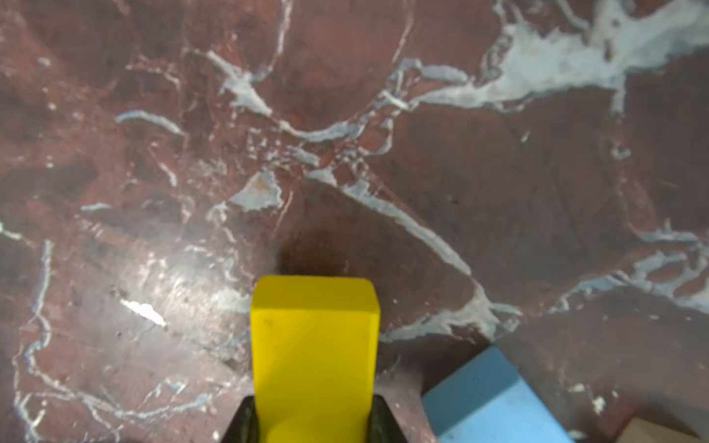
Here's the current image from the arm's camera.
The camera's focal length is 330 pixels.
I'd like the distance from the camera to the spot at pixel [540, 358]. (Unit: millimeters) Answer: I'd estimate 112 mm.
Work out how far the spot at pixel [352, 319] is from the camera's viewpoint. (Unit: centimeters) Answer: About 7.6 cm from the camera.
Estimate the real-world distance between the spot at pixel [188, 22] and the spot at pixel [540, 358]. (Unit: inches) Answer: 5.3 in
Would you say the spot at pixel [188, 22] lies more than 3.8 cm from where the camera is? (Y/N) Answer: Y
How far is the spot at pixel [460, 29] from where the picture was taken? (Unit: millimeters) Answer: Its depth is about 84 mm.
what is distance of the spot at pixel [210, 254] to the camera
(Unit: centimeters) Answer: Close to 9.0 cm.
